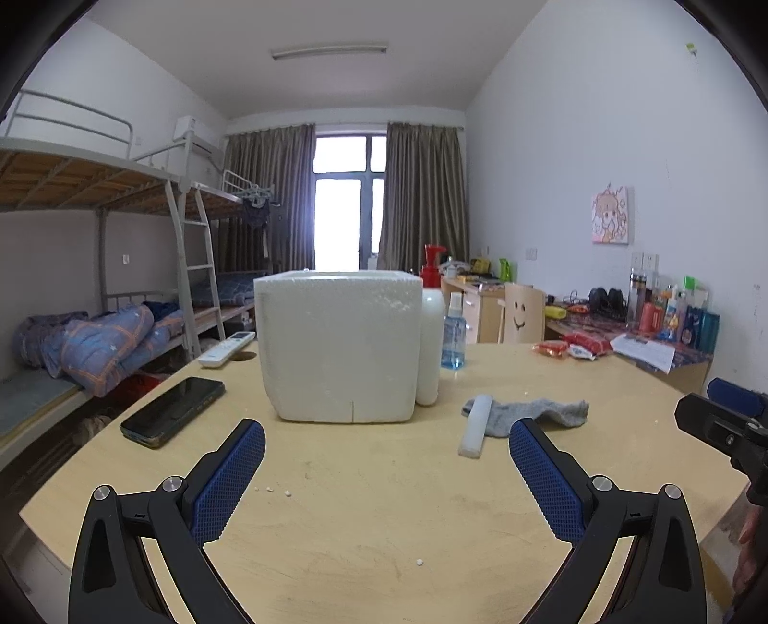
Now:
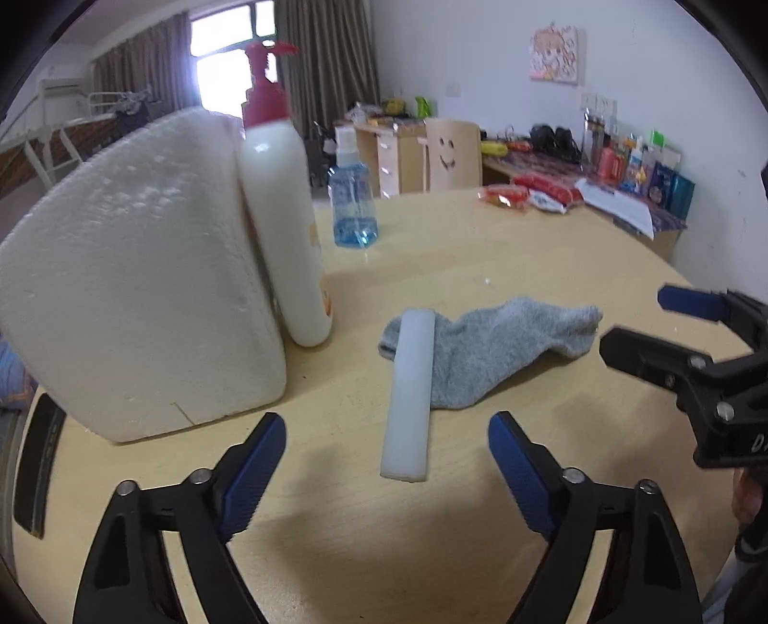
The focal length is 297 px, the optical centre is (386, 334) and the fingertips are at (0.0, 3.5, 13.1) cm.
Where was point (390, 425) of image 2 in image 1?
[464, 435]
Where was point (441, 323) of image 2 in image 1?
[495, 403]
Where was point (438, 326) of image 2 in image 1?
[494, 404]
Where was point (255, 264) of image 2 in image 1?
[419, 354]
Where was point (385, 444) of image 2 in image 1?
[462, 441]
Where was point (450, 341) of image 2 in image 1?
[499, 411]
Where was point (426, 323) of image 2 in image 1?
[488, 400]
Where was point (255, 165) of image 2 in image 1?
[427, 307]
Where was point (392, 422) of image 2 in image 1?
[466, 433]
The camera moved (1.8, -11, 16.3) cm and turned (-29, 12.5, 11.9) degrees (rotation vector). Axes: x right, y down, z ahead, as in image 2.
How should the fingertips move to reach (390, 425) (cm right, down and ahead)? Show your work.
Same point in image 1: (464, 435)
Lens distortion: small
Corrected for the turn = (464, 435) rotated by (29, -12.5, -11.9) degrees = (398, 270)
Parallax in y = 270 - 425 = -155 px
Pixels from centre = 270 - 334 = -64 px
Depth = (focal length · move down - pixels from centre · move ahead) / parallax = (297 · (-11) - (-64) · 16.3) / (-155) = (-3267 - (-1043.2)) / (-155) = -2223.8 / (-155) = 14.3 cm
Right of the camera ≈ 0.2 cm
Down from the camera ≈ 4.6 cm
Offset = (right, down, depth) - fingertips = (0.2, 4.6, 14.3) - (0.0, 3.5, 13.1) = (0.2, 1.1, 1.2) cm
If I closed now, would that point be between the fingertips? maybe
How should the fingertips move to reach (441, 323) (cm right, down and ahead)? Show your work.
Same point in image 1: (495, 403)
Lens distortion: too large to triangulate
Estimated depth ≈ 19.7 cm
Right of the camera = (x - centre x) · depth / focal length = (441 - 386) · 19.7 / 297 = 3.6 cm
Down from the camera = (y - centre y) · depth / focal length = (323 - 334) · 19.7 / 297 = -0.7 cm
Offset = (right, down, depth) - fingertips = (3.6, -0.7, 19.7) - (0.0, 3.5, 13.1) = (3.6, -4.2, 6.6) cm
If I closed now, would that point be between the fingertips? no
